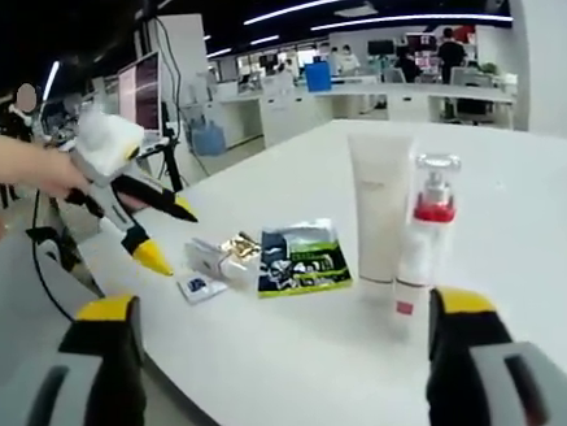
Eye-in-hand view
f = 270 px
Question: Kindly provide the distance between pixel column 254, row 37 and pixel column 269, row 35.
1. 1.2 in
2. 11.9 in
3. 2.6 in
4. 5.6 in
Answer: 2.

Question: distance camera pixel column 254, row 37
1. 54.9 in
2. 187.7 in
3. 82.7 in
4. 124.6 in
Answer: 2.

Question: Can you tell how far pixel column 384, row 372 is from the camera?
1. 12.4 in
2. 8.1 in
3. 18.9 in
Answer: 2.

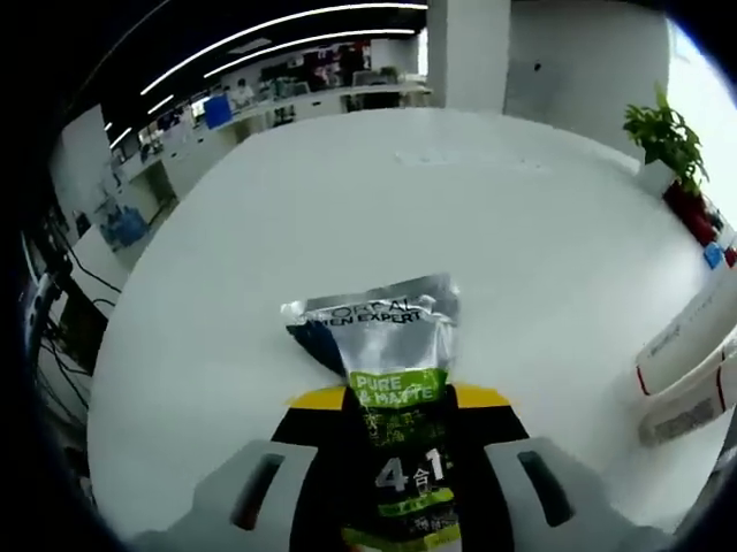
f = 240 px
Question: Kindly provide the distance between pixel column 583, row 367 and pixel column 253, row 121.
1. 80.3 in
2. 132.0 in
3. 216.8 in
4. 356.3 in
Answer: 2.

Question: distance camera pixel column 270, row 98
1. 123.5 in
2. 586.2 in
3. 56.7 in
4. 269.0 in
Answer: 1.

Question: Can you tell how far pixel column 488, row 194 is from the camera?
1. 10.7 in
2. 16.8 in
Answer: 1.

